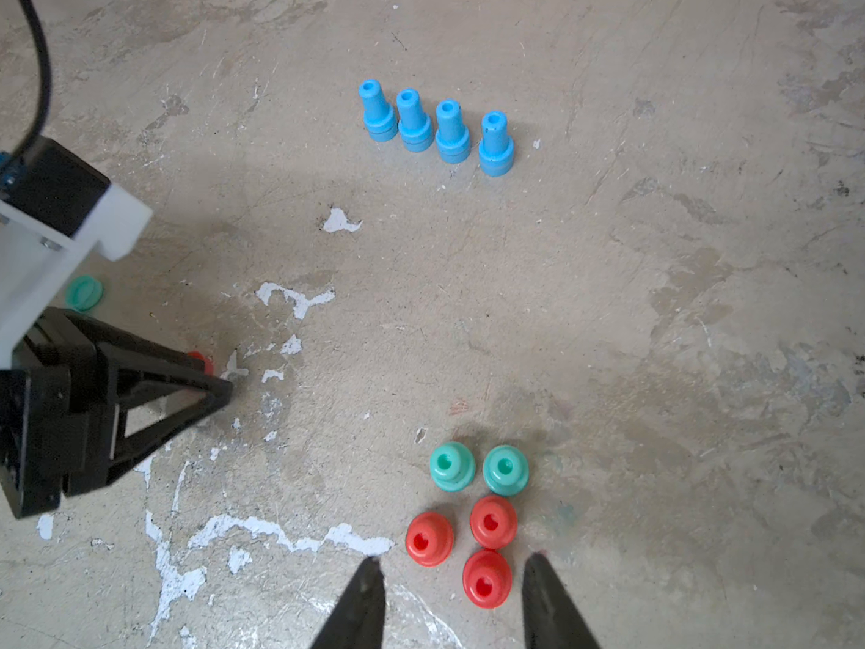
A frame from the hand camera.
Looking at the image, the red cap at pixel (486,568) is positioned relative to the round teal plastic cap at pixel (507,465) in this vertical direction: down.
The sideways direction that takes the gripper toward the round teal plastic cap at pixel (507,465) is right.
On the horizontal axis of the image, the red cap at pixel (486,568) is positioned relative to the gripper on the right.
